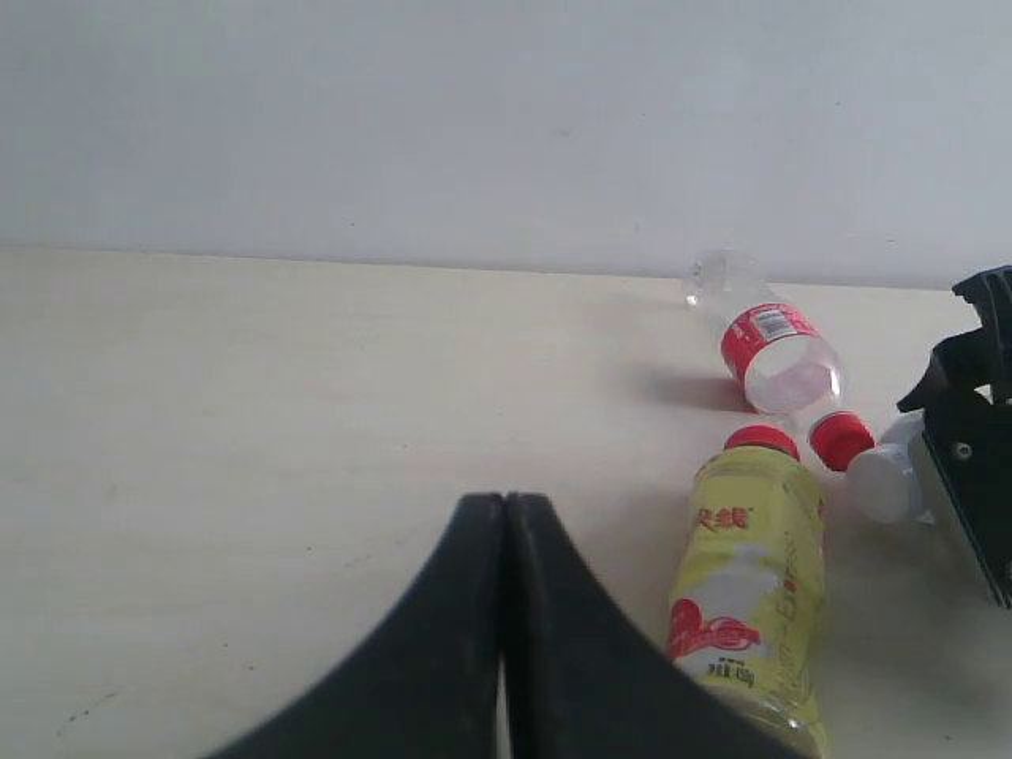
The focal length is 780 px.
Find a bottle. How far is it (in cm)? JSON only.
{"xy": [747, 600], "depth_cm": 30.3}
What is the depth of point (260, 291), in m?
0.616
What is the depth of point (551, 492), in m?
0.437
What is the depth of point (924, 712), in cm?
33.8
